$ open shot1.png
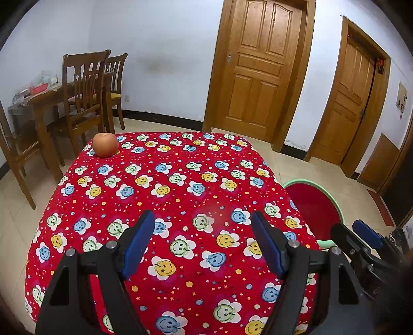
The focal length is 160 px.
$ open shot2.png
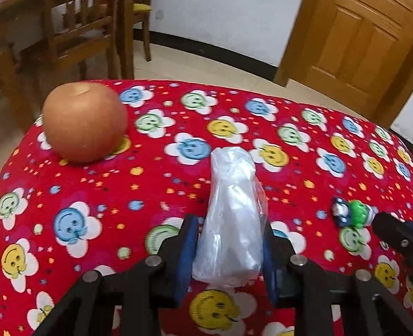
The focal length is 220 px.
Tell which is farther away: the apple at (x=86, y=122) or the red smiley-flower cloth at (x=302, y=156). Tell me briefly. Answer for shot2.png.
The red smiley-flower cloth is the more distant one.
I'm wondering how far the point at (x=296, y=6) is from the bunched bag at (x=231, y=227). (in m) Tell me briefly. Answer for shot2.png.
The distance is about 1.52 metres.
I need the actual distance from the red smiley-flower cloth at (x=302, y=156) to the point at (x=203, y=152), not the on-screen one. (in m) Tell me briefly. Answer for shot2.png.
Somewhere around 0.10 metres.
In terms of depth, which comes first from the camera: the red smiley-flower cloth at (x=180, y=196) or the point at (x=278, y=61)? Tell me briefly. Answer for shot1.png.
The red smiley-flower cloth at (x=180, y=196).
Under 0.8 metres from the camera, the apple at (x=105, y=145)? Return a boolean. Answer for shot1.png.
true
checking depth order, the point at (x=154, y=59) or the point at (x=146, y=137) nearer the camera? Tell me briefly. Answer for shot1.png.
Going with the point at (x=146, y=137).
